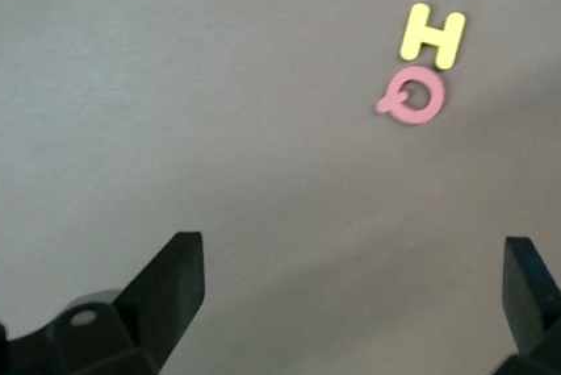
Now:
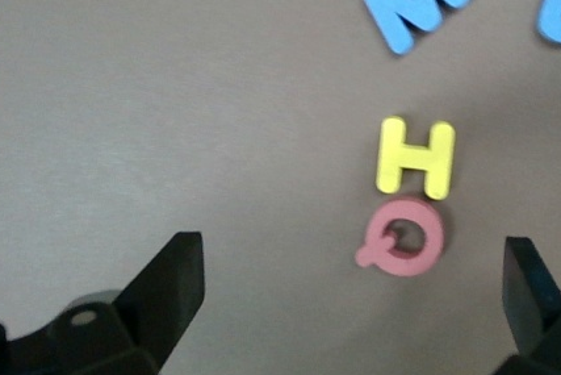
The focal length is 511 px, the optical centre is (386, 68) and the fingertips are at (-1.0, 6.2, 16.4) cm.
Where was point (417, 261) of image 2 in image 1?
[422, 113]
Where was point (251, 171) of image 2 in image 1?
[303, 31]
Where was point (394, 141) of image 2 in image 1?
[419, 21]
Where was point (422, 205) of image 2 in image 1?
[431, 73]
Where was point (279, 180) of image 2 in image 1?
[324, 41]
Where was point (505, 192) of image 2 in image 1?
[493, 72]
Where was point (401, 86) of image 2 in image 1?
out of view
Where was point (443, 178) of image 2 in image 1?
[450, 54]
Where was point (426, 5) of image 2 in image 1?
out of view
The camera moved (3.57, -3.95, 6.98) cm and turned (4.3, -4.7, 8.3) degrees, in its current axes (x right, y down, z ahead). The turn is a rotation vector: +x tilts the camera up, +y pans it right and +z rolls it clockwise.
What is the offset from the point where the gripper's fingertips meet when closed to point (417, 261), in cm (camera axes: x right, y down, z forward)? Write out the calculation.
Same point in image 1: (422, 113)
Lens distortion: small
With the camera's turn undone = (422, 113) rotated by (-4.3, 4.7, -8.3) degrees = (474, 144)
Shift in y = 144 - 261 = -117 px
Pixels from centre = 144 - 68 = 76 px
Depth = (focal length · move down - pixels from centre · move ahead) / shift = (511 · (-3.95) - 76 · 6.98) / (-117) = (-2018.45 - 530.48) / (-117) = -2548.93 / (-117) = 21.8 cm
Right of the camera = (x - centre x) · depth / focal length = (417 - 386) · 21.8 / 511 = 1.3 cm
Down from the camera = (y - centre y) · depth / focal length = (261 - 68) · 21.8 / 511 = 8.2 cm
Offset = (right, down, depth) - fingertips = (1.3, 8.2, 21.8) - (-1.0, 6.2, 16.4) = (2.3, 2.0, 5.4) cm
Between the fingers? no
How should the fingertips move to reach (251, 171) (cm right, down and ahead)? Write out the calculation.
Same point in image 1: (303, 31)
Lens distortion: small
With the camera's turn undone = (303, 31) rotated by (-4.3, 4.7, -8.3) degrees = (344, 79)
Shift in x = 344 - 251 = 93 px
Pixels from centre = 344 - 386 = -42 px
Depth = (focal length · move right - pixels from centre · move ahead) / shift = (511 · 3.57 - (-42) · 6.98) / 93 = (1824.27 - (-293.16)) / 93 = 2117.43 / 93 = 22.8 cm
Right of the camera = (x - centre x) · depth / focal length = (251 - 386) · 22.8 / 511 = -6.0 cm
Down from the camera = (y - centre y) · depth / focal length = (171 - 68) · 22.8 / 511 = 4.6 cm
Offset = (right, down, depth) - fingertips = (-6.0, 4.6, 22.8) - (-1.0, 6.2, 16.4) = (-5.0, -1.6, 6.4) cm
Between the fingers? no
